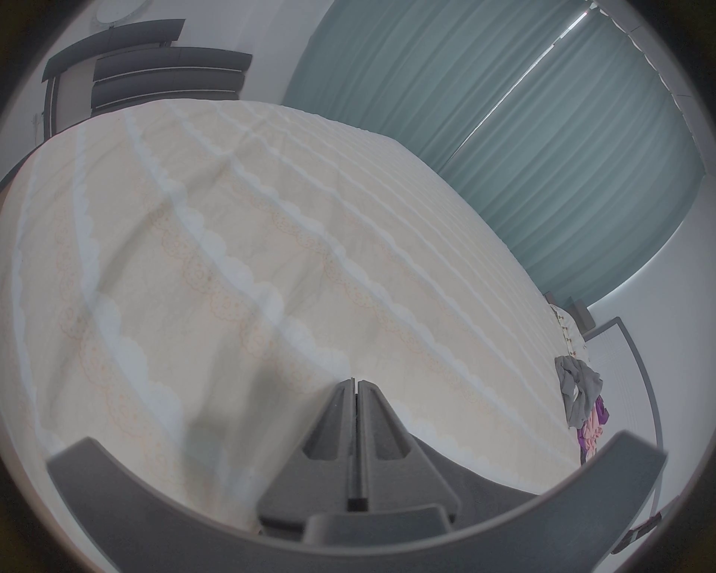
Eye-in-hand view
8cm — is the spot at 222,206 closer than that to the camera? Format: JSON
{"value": false}
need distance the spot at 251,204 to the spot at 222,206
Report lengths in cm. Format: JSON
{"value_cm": 2.4}
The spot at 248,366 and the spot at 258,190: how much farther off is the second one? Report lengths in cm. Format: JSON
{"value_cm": 7.2}
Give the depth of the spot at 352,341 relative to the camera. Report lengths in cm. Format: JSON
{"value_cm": 12.8}
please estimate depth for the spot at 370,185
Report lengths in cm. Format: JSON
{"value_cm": 29.9}
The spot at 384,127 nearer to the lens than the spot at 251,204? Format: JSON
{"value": false}
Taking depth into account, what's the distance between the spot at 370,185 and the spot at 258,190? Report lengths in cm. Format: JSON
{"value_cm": 19.6}
